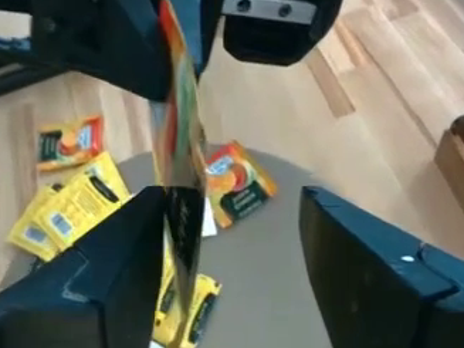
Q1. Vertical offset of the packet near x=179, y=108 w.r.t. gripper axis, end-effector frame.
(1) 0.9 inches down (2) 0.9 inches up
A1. 2

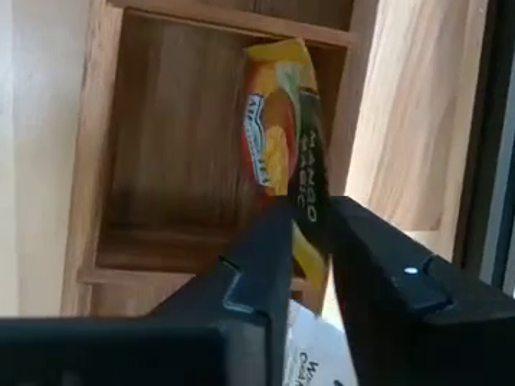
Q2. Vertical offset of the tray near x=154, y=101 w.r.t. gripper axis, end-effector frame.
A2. 0.4 inches up

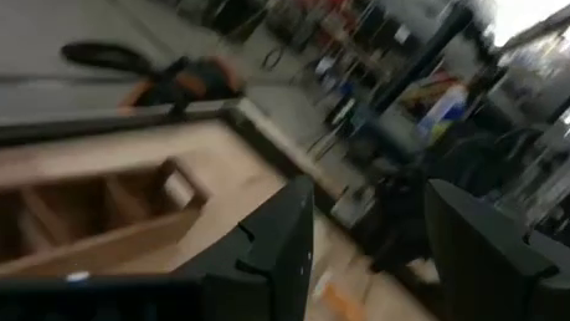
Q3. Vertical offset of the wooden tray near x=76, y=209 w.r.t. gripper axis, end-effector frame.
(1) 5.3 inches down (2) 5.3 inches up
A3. 1

